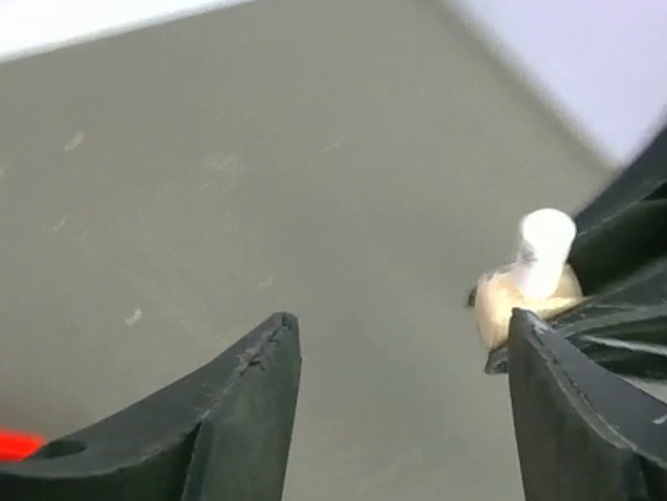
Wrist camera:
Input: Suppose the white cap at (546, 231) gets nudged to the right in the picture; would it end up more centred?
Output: No.
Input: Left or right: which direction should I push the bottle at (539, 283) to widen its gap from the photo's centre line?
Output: Right.
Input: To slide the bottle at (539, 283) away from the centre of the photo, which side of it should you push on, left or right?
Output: Left.
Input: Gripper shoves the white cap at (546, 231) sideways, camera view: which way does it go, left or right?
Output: Right.
